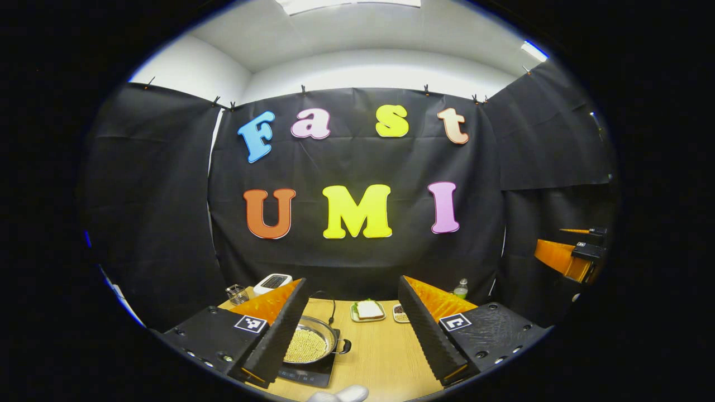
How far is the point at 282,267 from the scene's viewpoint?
0.826 meters

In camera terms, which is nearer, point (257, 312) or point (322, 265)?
point (257, 312)

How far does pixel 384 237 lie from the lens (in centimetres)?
83.4

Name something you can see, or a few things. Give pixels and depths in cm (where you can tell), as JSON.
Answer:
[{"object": "induction cooktop", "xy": [313, 373]}, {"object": "pot", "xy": [310, 341]}, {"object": "toaster", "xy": [272, 282], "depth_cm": 64.7}, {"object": "small bottle", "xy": [461, 288], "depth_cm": 50.7}, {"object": "small tray", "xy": [379, 317], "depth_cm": 57.0}, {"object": "smaller dish", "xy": [400, 313]}]

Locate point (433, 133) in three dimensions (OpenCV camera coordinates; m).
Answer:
(0.432, -0.447, 0.856)

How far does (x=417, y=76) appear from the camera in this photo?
0.902 metres

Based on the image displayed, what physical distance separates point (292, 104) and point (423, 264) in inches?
49.79

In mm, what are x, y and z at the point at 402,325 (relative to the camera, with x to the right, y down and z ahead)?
(179, 533, 523)

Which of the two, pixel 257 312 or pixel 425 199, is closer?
pixel 257 312

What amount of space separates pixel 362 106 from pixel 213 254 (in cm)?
131.9

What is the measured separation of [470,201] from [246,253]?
1265 millimetres

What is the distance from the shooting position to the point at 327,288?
0.817m

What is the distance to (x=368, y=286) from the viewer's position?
0.817 metres

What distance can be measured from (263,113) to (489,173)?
1.395 meters

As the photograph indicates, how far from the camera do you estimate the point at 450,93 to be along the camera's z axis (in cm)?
89.2

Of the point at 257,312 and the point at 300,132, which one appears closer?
the point at 257,312

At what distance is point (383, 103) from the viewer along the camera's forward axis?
87.4cm

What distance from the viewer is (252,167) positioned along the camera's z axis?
85.3 centimetres
